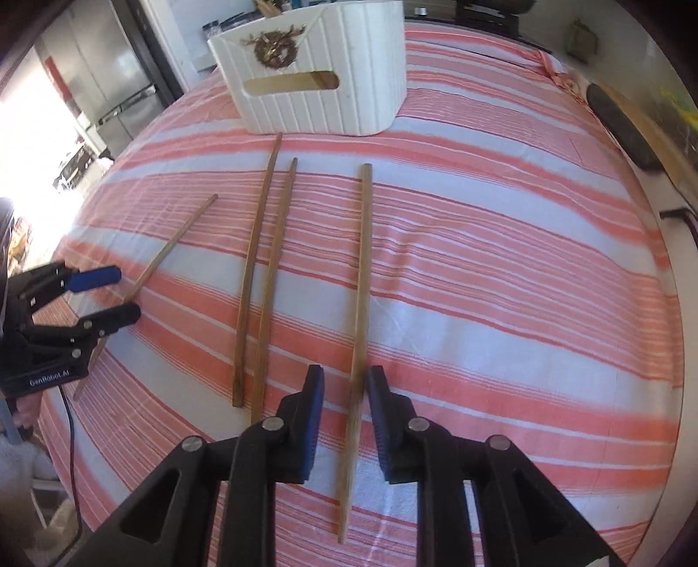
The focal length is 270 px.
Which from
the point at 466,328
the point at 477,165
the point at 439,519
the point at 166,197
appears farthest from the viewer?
the point at 166,197

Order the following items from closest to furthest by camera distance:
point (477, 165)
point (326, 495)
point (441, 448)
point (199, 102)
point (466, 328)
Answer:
point (441, 448) → point (326, 495) → point (466, 328) → point (477, 165) → point (199, 102)

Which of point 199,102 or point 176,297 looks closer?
point 176,297

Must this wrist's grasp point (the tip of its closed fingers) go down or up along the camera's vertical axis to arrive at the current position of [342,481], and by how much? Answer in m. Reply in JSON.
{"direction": "down", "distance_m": 0.049}

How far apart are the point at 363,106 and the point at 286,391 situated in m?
0.212

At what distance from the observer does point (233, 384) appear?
0.131 metres

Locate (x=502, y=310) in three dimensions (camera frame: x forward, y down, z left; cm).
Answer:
(12.8, 0.5, -8.6)

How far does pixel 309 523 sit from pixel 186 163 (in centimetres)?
33.7

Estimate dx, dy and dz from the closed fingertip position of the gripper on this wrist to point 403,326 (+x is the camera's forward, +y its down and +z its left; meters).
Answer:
(0.004, -0.024, -0.029)

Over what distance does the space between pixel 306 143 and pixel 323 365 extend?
0.618 feet

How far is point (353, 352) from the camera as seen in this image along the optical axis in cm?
13.2

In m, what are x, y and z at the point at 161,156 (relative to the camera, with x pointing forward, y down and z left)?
(0.261, -0.197, 0.249)

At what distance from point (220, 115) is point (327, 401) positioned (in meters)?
0.377

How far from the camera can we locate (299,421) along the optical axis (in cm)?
8.1

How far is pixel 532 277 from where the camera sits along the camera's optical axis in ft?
0.434

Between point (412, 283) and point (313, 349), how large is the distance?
6.3cm

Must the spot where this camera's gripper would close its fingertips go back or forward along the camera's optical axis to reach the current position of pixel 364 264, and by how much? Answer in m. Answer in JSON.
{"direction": "forward", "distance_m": 0.021}

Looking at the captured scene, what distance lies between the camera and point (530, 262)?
0.136 meters

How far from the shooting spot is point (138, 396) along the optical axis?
0.135 meters

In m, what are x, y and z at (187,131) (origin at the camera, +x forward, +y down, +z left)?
(0.276, -0.243, 0.224)

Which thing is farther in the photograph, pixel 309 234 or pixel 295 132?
pixel 295 132

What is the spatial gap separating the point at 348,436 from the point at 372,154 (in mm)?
195

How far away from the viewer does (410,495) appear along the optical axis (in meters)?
0.100

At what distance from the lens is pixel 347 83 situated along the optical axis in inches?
6.06

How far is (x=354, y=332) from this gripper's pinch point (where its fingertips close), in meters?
0.022

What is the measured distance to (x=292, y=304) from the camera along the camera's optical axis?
147mm

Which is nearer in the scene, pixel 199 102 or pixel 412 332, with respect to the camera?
pixel 412 332
